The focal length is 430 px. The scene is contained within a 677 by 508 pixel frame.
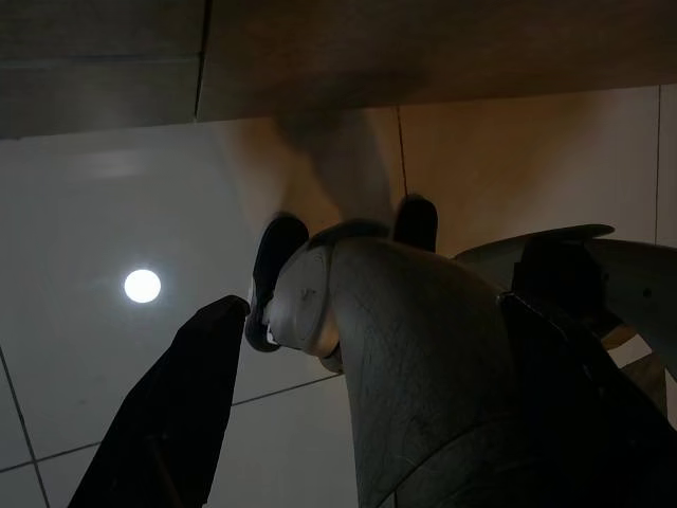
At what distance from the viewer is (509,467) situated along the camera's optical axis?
101 mm

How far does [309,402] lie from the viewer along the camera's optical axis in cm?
64.7

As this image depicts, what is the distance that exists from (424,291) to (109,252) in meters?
0.50

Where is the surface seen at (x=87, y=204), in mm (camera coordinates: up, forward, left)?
(58, 528, 320)

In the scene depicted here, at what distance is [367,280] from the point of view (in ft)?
0.64

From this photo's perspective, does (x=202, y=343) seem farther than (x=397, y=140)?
No

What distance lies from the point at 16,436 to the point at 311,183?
0.50m

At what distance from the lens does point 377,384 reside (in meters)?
0.14

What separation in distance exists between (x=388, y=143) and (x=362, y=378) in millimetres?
519

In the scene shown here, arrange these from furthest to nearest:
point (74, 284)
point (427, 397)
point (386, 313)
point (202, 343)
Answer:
1. point (74, 284)
2. point (386, 313)
3. point (427, 397)
4. point (202, 343)

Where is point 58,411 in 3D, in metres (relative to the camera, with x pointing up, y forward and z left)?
(-0.205, 0.545, 0.368)

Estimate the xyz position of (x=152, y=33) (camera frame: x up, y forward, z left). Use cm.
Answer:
(12.3, 23.9, 10.8)

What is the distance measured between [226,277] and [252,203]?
0.11m

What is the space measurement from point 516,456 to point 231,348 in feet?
0.24

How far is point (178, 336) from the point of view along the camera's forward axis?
0.09m

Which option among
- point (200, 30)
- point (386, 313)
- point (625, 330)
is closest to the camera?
point (386, 313)

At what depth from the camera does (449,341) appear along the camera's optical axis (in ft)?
0.45

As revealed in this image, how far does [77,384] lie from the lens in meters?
0.55

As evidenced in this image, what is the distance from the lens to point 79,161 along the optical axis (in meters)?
0.52

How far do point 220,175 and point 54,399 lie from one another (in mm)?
357

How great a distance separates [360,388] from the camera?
15.3cm

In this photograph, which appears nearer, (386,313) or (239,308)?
(239,308)

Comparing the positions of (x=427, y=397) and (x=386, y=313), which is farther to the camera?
(x=386, y=313)
